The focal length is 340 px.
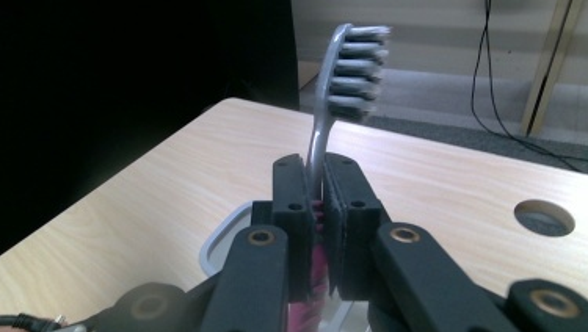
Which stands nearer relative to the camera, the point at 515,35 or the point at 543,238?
the point at 543,238

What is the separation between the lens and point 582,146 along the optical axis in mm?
1422

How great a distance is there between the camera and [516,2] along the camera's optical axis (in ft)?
3.978

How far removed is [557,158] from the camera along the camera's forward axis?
1.384 metres

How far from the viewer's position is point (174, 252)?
0.400m

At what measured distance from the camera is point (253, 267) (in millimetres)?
62

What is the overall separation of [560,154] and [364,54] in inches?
66.26

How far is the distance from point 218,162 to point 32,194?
89.4cm

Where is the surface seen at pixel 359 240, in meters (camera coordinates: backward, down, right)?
(-0.078, 0.017, 0.015)

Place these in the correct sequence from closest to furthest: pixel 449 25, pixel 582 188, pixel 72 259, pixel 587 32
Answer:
pixel 582 188
pixel 72 259
pixel 587 32
pixel 449 25

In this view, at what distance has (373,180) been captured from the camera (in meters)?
0.441

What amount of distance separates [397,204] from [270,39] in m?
1.168

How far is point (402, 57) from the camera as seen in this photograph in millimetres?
1574

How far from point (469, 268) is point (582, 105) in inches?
63.09

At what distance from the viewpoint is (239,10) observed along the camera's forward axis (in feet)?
4.522

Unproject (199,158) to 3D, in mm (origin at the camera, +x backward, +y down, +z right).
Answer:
(-546, -12, -152)

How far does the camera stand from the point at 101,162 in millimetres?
1220

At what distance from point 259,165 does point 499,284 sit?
324mm

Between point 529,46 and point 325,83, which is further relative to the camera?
point 529,46

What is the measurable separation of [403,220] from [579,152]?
4.730 feet

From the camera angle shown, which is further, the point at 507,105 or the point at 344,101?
the point at 507,105

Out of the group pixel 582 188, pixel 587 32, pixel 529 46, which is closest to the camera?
pixel 582 188

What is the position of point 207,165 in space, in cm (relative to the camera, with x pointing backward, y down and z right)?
(-52.9, -0.1, -13.5)
